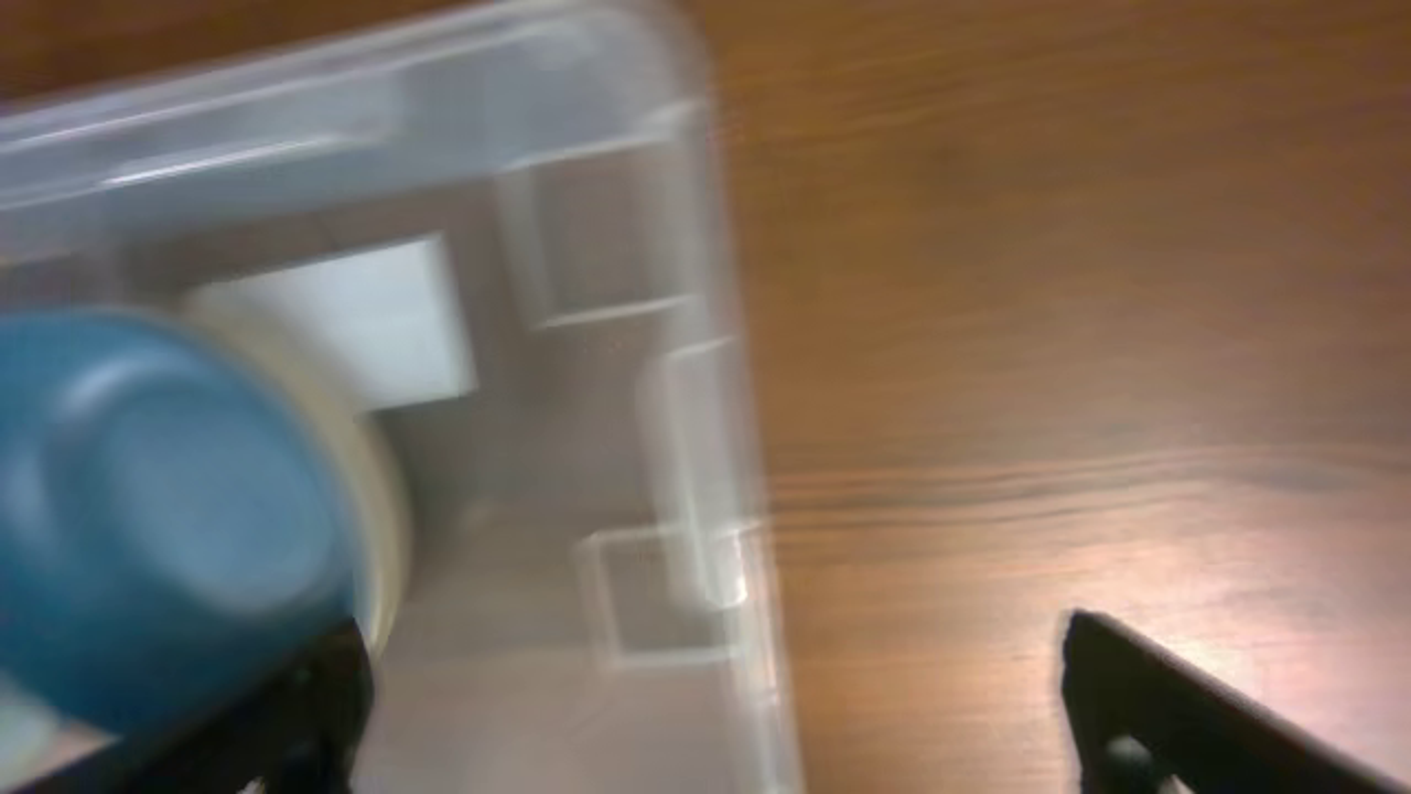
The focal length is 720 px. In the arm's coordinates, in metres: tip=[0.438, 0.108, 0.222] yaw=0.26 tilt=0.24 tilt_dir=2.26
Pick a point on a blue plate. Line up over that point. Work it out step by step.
Blue plate: pixel (179, 528)
Going straight down, the gripper lands at: (755, 366)
Gap right in the picture ≈ -0.270 m
Gap up in the picture ≈ -0.079 m
Picture right, in the arm's axes = (cos(yaw), sin(yaw)) = (cos(0.26), sin(0.26)) = (0.966, 0.257)
Picture up, in the arm's axes = (-sin(yaw), cos(yaw)) = (-0.257, 0.966)
Move = gap right × picture right + gap up × picture up = -0.270 × (0.966, 0.257) + (-0.079) × (-0.257, 0.966) = (-0.241, -0.146) m
Goal = tip + move = (0.438, 0.108) + (-0.241, -0.146) = (0.197, -0.038) m
Distance to move = √((-0.241)² + (-0.146)²) = 0.282 m
Lined up already (within 0.02 m)? 0.282 ≥ 0.02, so no
